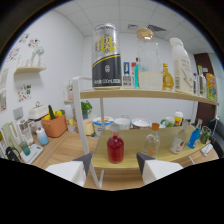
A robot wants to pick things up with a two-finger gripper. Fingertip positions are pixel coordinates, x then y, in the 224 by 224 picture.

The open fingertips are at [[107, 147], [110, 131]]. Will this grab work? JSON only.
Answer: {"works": true}

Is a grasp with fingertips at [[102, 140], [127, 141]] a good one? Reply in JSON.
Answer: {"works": true}

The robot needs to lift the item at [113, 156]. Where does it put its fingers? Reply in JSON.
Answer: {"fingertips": [[104, 137], [125, 137]]}

